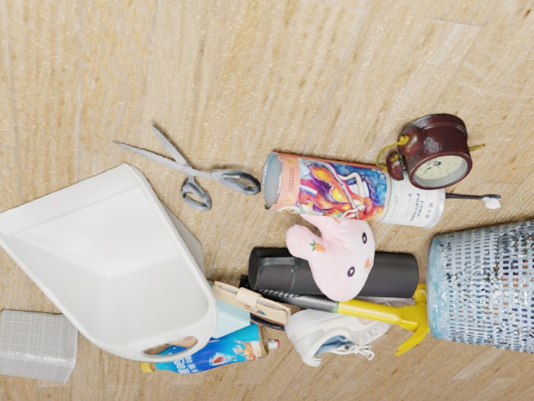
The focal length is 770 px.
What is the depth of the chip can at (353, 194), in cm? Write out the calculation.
Edges: (262, 180), (445, 201)
True size across the line of sight ≈ 22.2 cm
Apparent size = √((445 − 262)² + (201 − 180)²) = 184 px
Distance from the camera = focal length × true size / apparent size = 770 × 22.2 / 184 = 92.9 cm
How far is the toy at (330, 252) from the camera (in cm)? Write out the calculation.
Edges: (286, 246), (375, 246)
True size across the line of sight ≈ 11.7 cm
Apparent size = 375 − 286 = 89 px
Distance from the camera = focal length × true size / apparent size = 770 × 11.7 / 89 = 101.2 cm
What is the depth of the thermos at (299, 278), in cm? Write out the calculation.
Edges: (248, 270), (418, 277)
True size across the line of sight ≈ 24.5 cm
Apparent size = √((418 − 248)² + (277 − 270)²) = 170 px
Distance from the camera = focal length × true size / apparent size = 770 × 24.5 / 170 = 111.0 cm
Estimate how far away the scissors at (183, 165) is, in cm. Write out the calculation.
Edges: (115, 141), (260, 190)
True size across the line of sight ≈ 17.5 cm
Apparent size = √((260 − 115)² + (190 − 141)²) = 153 px
Distance from the camera = focal length × true size / apparent size = 770 × 17.5 / 153 = 88.1 cm
